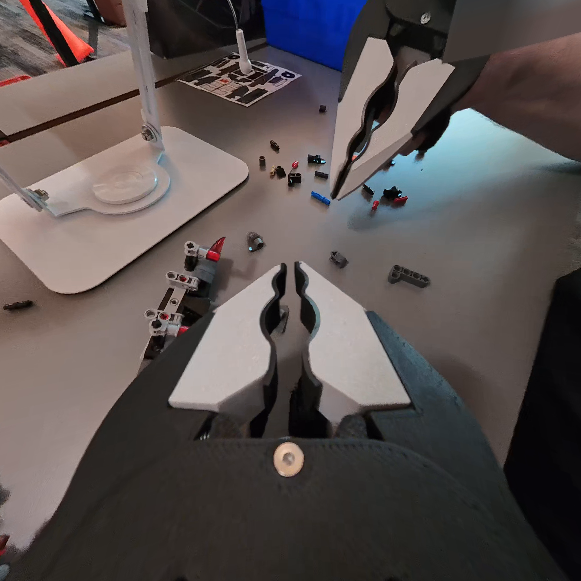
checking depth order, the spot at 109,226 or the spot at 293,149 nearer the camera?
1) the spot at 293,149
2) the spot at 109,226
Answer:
2
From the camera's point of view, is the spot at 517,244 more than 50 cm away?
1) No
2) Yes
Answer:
1
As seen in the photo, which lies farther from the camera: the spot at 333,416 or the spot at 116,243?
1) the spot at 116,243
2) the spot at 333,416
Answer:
1
